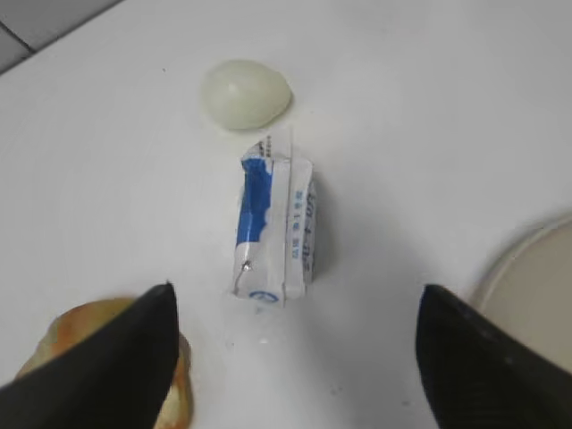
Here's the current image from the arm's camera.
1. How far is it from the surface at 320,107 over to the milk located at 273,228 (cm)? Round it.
15 centimetres
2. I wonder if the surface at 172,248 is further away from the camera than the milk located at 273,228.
yes
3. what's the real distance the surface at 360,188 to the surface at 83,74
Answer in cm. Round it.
22 centimetres
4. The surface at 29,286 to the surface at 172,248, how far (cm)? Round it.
10 centimetres
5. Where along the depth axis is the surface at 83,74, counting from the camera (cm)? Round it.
33 centimetres
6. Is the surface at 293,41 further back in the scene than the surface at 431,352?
yes
